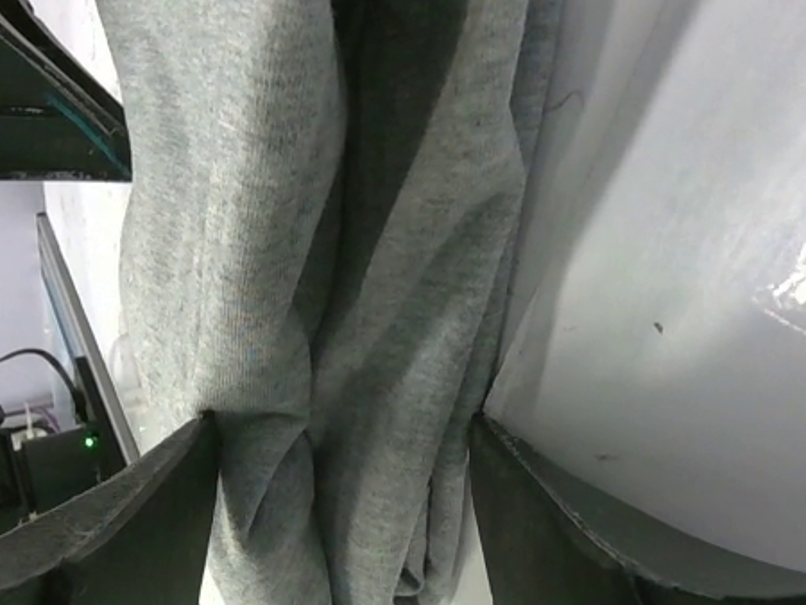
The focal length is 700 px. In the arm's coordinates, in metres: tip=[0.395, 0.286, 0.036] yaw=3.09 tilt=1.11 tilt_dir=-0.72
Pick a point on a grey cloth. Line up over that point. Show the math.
Grey cloth: pixel (317, 59)
Going straight down, the gripper lands at: (343, 436)
Gap right in the image ≈ 0.013 m (as if seen from straight overhead; perspective puts the point's pixel left of the landing spot)
Gap up in the image ≈ 0.074 m
Image right, in the arm's axes = (cos(yaw), sin(yaw)) = (cos(3.09), sin(3.09)) = (-0.999, 0.052)
Image up, in the arm's axes = (-sin(yaw), cos(yaw)) = (-0.052, -0.999)
Move = gap right · image right + gap up · image up = 0.013 · (-0.999, 0.052) + 0.074 · (-0.052, -0.999) = (-0.017, -0.073) m
Goal = tip + move = (0.395, 0.286) + (-0.017, -0.073) = (0.378, 0.213) m
Length of the move = √((-0.017)² + (-0.073)²) = 0.075 m
Lined up to begin with (within 0.02 m)? 0.075 ≥ 0.02, so no
